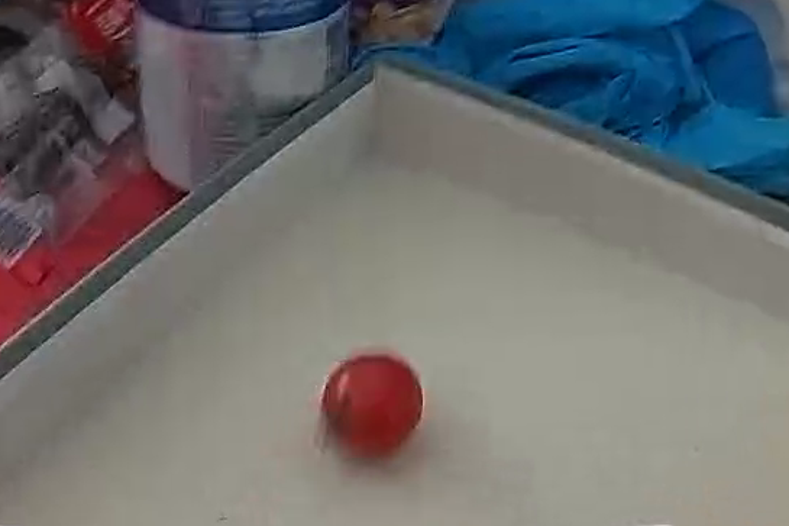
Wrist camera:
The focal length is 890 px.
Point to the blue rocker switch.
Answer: I can't tell, because I don't see any blue rocker switch.
